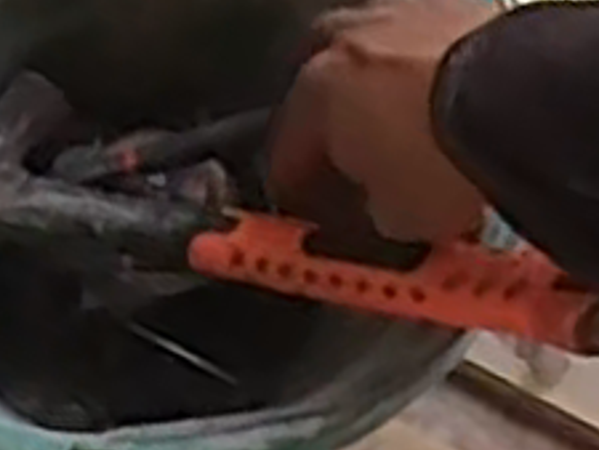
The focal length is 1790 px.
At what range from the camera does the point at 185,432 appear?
585 mm

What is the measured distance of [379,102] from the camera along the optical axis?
576 millimetres

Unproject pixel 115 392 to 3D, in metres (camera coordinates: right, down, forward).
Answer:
(-0.078, 0.071, 0.760)

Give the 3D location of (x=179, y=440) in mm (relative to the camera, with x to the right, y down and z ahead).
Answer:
(-39, 70, 579)

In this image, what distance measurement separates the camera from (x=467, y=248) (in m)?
0.59

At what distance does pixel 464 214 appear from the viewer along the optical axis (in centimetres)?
58.6

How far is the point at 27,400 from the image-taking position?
75.1cm

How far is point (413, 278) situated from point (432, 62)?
75 millimetres

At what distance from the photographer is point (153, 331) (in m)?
0.76

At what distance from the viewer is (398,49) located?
575mm

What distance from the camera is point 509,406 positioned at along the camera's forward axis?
784mm

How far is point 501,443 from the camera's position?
2.568 ft

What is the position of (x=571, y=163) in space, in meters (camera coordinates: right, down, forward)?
(0.074, -0.017, 0.494)
